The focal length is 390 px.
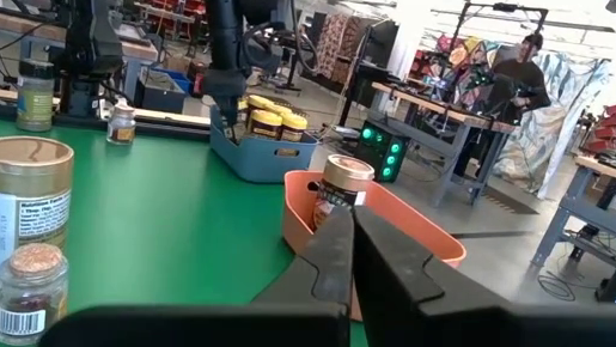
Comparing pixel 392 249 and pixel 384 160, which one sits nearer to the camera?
pixel 392 249

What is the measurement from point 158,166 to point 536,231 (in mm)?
3804

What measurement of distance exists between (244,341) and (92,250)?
1.359 feet

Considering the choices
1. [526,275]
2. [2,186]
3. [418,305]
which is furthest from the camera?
[526,275]

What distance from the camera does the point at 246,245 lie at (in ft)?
1.532

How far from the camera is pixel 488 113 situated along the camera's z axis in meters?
3.460

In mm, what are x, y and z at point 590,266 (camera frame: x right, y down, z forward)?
(2260, 740, 3094)

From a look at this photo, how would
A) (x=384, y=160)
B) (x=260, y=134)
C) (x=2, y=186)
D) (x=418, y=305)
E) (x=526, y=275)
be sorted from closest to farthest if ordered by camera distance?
(x=418, y=305), (x=2, y=186), (x=260, y=134), (x=526, y=275), (x=384, y=160)

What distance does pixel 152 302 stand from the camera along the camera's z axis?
0.340 metres

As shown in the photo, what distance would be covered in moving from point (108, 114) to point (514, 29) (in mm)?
4813

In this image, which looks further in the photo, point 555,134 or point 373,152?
point 555,134

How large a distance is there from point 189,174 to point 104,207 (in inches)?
6.92

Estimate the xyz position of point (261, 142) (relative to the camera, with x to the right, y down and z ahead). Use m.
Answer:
(-0.076, -0.051, 0.636)

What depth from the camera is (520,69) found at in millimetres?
3608

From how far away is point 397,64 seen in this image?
4757mm

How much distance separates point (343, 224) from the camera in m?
0.094

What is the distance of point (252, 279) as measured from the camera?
402 mm

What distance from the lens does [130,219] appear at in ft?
1.509

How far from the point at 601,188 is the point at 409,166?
6.526ft

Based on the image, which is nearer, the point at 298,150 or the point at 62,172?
the point at 62,172

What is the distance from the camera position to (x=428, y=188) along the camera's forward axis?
3.919m

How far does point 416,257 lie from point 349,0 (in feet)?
18.229

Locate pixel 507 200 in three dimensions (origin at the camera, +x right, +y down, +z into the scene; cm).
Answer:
(224.1, 29.9, 433.5)
